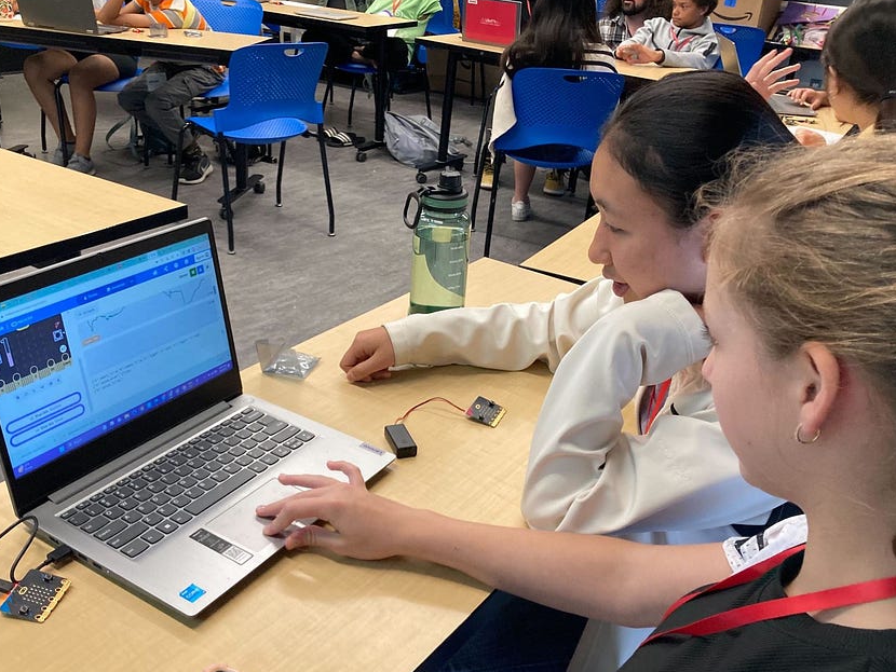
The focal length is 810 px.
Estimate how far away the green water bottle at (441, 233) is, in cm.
151.7
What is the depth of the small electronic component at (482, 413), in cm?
116.4
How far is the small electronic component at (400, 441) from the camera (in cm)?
106.7
